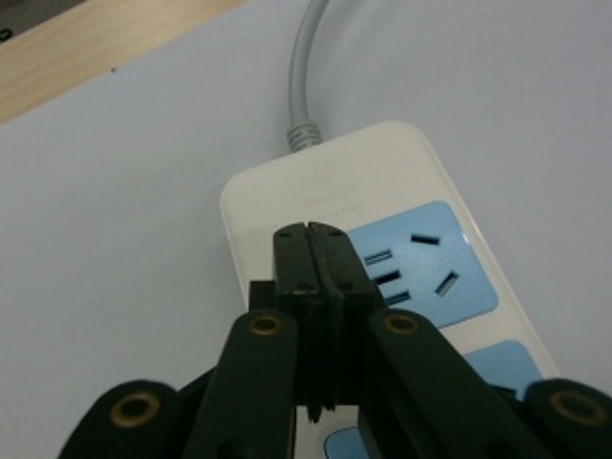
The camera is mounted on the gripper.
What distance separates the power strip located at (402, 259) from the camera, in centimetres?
12.0 centimeters.
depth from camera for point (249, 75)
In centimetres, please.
19.6 centimeters.
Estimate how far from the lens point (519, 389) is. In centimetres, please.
10.3 centimeters.
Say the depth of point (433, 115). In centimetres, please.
17.5 centimeters.
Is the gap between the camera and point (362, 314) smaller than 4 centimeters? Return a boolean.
False
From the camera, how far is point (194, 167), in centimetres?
17.8 centimeters.
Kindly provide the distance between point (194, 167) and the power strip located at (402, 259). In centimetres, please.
10.2 centimeters.
